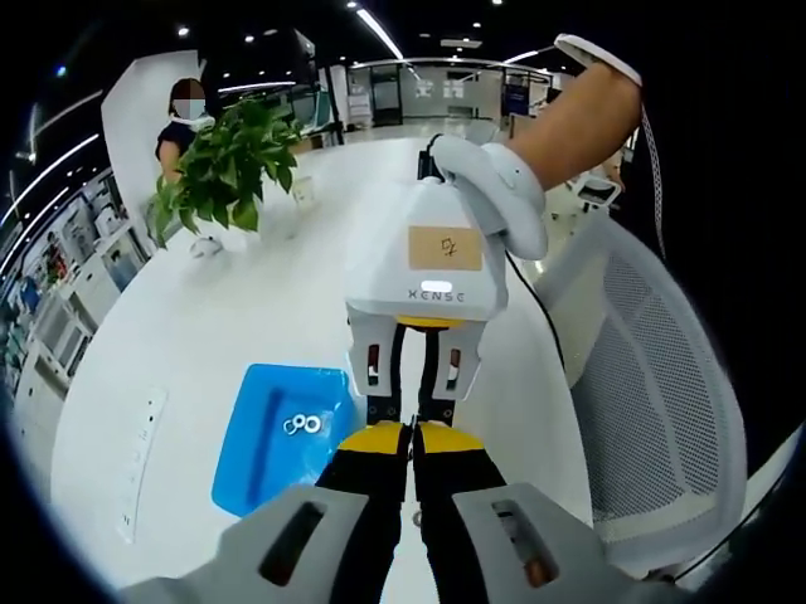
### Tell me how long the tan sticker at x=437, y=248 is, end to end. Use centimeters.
Roughly 2.5 centimeters.

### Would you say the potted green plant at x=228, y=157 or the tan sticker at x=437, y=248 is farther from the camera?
The potted green plant.

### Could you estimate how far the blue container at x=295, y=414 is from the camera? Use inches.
Roughly 10.5 inches.

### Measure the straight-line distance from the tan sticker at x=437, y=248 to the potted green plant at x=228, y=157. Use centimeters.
Roughly 48.9 centimeters.

